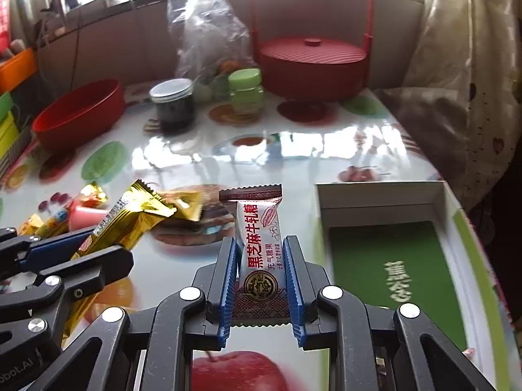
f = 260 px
[request] Relative to the white lid, is the camera's pointing error a rightward one?
[reply] Yes.
[request] Want the white lid closer to the image centre? Push it from which side, left or right?
[reply] Left.
